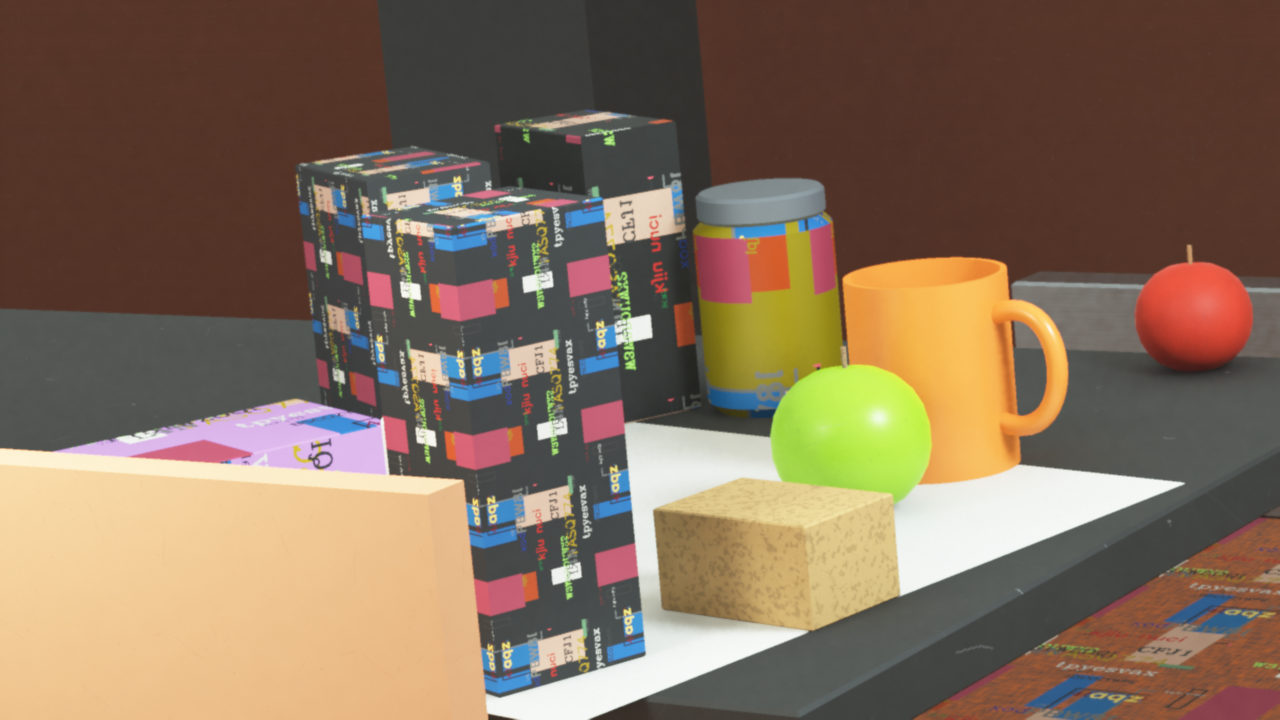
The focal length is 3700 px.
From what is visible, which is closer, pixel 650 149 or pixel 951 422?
pixel 951 422

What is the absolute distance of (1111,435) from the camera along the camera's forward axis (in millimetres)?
1872

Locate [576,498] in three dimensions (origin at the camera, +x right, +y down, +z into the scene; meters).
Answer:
(-0.026, 0.057, 1.520)

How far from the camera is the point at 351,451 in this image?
175.2cm

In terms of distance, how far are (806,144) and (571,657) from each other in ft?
11.461

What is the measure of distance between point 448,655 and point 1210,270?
0.840m

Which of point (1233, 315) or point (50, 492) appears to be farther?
point (1233, 315)

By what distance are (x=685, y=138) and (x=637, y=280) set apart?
1417mm

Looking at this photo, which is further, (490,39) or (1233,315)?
(490,39)

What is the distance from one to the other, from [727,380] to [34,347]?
60.2 cm

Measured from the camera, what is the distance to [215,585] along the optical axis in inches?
51.08

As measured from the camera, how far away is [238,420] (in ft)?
5.902

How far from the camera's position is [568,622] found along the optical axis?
152.4 centimetres

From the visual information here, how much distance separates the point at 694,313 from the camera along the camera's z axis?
342.5cm

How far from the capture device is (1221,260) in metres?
4.674

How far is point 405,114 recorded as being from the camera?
3.402 m

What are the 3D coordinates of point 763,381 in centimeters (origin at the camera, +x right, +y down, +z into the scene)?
(6.6, 1.1, 197.7)

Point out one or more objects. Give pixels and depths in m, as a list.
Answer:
- mug (954, 356): 1.791 m
- box (515, 416): 1.498 m
